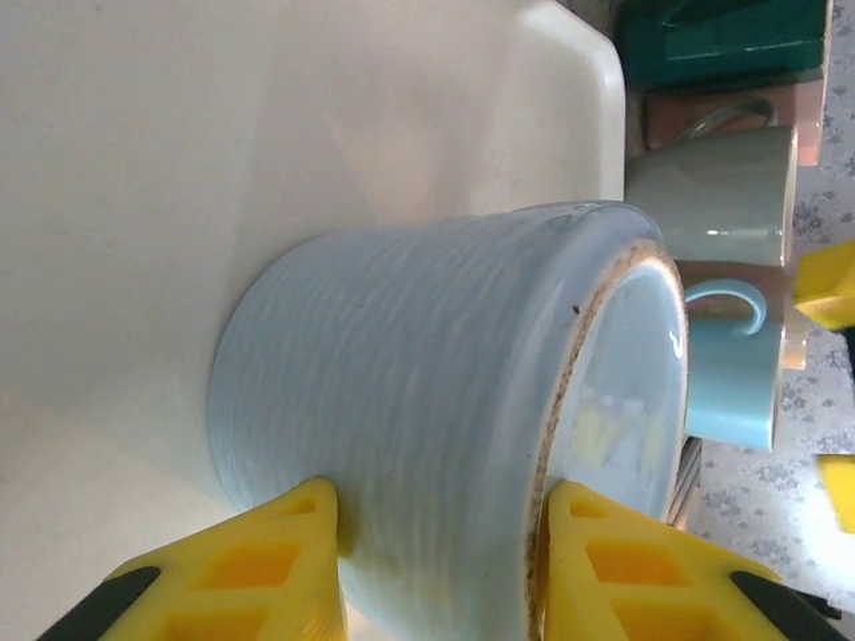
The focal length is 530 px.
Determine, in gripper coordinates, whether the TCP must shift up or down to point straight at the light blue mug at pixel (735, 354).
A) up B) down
B
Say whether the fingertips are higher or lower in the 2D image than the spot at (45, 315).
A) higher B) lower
B
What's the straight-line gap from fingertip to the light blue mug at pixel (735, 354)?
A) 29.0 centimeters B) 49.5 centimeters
A
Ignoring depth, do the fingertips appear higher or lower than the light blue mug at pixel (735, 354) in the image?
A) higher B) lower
B
